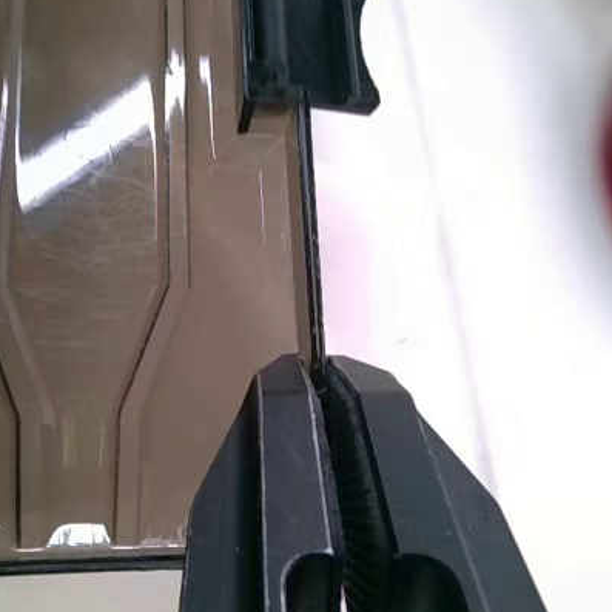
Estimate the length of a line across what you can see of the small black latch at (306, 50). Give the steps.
Actual span ≈ 2.2 cm
Edges: (245, 50), (361, 50)
Span in pixels = 361 - 245 = 116 px
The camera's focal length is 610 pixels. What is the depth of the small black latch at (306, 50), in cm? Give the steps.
Distance from the camera = focal length * actual span / span in pixels = 610 * 2.2 / 116 = 11.6 cm
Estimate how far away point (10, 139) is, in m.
0.122
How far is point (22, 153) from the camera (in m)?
0.122
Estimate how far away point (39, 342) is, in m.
0.116
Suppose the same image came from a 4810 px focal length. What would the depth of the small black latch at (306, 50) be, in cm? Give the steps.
Distance from the camera = focal length * actual span / span in pixels = 4810 * 2.2 / 116 = 91.2 cm
